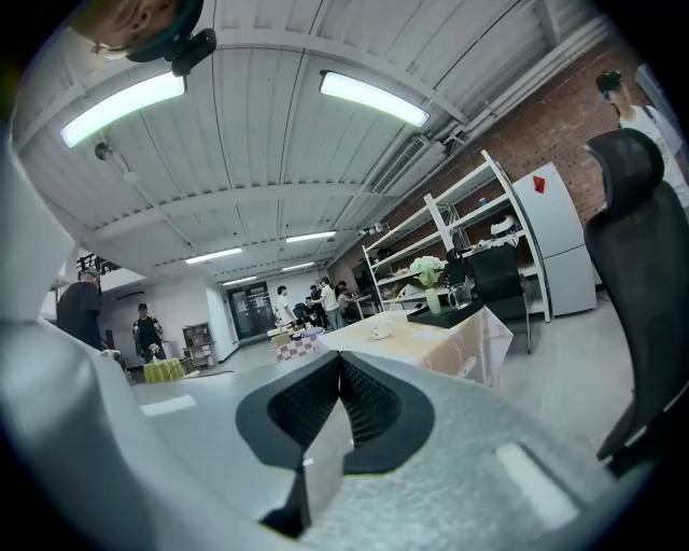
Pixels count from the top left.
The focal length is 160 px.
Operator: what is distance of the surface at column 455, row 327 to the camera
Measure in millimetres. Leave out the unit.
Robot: 484
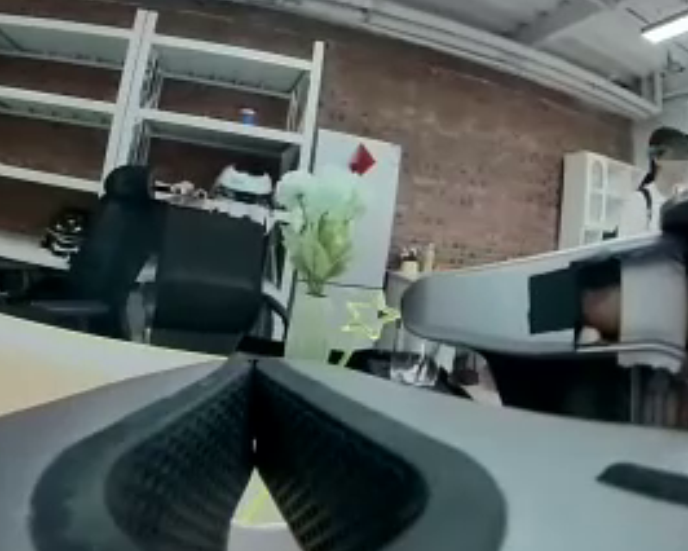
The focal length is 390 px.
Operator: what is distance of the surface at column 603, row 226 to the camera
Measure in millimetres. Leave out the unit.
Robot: 3281
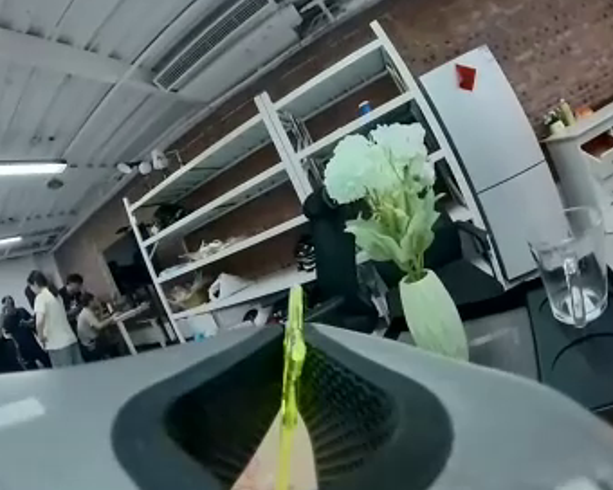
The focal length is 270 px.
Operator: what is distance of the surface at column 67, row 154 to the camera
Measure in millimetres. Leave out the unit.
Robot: 2415
